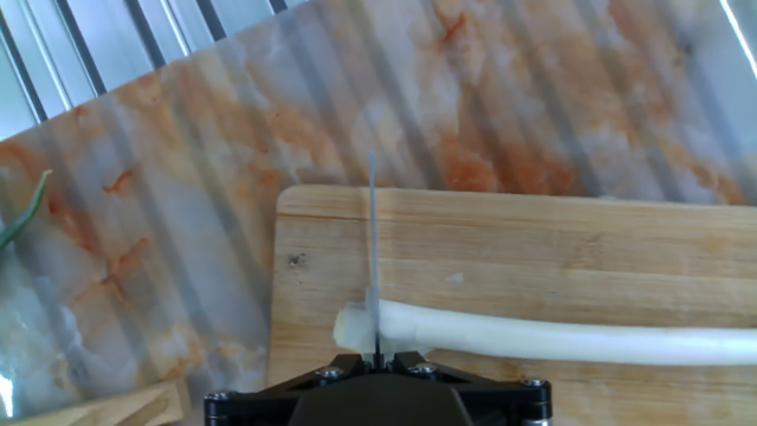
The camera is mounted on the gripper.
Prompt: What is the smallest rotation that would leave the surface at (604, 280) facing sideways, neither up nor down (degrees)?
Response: Approx. 89 deg.

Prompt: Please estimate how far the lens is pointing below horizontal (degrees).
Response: Approx. 87 deg.

